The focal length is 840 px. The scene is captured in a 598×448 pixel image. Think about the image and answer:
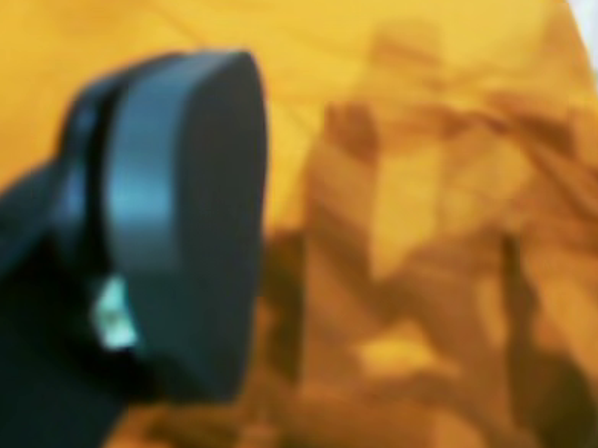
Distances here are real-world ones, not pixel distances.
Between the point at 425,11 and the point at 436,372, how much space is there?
0.10m

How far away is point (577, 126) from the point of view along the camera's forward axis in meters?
0.22

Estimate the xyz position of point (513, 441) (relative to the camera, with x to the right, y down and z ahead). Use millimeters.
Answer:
(55, 55, 212)

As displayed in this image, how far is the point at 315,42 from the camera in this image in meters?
0.22

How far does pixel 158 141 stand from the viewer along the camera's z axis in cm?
8.6

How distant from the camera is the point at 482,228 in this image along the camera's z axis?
21.6 cm

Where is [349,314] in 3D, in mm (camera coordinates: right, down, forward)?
(14, 23, 216)

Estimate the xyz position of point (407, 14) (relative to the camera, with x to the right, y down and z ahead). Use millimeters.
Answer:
(30, -57, 222)

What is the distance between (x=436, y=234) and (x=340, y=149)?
34 millimetres

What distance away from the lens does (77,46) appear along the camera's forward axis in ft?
0.71

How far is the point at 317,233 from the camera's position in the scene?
0.22 meters

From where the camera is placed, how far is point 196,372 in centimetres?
9.5

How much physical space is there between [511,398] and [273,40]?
0.367 ft

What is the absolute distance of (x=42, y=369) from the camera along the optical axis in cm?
8.5

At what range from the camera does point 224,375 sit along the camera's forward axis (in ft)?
0.33
